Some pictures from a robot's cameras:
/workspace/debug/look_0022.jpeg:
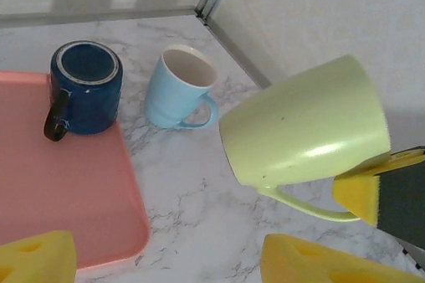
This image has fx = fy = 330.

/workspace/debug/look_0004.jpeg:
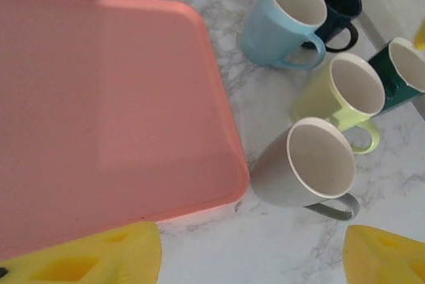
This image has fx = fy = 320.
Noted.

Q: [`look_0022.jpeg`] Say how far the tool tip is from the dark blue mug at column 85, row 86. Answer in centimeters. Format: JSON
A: {"result_cm": 29.8}
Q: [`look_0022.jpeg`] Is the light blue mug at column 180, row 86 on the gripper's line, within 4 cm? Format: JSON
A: {"result": false}
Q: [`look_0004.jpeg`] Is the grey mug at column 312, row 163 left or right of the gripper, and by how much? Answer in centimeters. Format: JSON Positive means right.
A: {"right_cm": 6.2}
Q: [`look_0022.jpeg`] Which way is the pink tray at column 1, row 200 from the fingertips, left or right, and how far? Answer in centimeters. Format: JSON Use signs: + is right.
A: {"right_cm": -17.8}
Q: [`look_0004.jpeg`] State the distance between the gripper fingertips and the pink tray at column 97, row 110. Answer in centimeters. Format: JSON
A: {"result_cm": 28.4}
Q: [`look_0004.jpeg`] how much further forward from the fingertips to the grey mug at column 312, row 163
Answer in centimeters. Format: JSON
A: {"result_cm": 22.0}
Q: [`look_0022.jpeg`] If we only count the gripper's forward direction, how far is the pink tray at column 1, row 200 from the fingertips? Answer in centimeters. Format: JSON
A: {"result_cm": 19.9}
